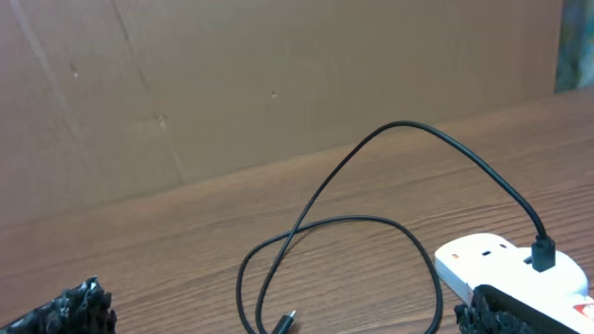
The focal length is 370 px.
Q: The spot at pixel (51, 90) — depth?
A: Approximately 57 centimetres.
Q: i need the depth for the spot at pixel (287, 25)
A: Approximately 56 centimetres.
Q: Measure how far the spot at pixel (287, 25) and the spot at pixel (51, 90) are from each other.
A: Approximately 39 centimetres.
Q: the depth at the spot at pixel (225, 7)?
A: Approximately 54 centimetres.
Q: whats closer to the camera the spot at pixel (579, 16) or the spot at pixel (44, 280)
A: The spot at pixel (44, 280).
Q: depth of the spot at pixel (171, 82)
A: Approximately 58 centimetres.
